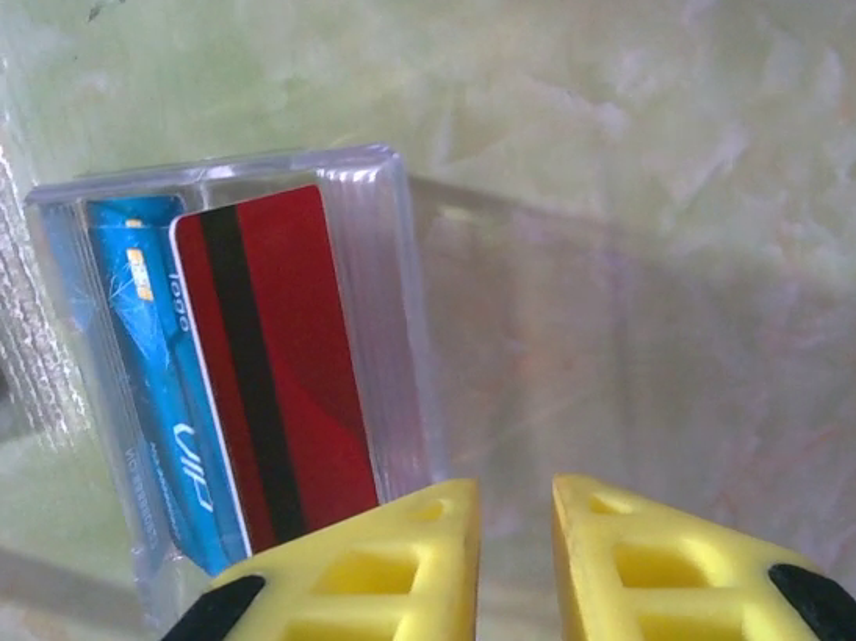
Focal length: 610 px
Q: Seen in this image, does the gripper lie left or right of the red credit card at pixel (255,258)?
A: right
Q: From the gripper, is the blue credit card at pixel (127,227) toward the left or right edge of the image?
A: left
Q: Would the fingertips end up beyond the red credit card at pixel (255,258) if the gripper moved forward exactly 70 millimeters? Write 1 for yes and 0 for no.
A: 1
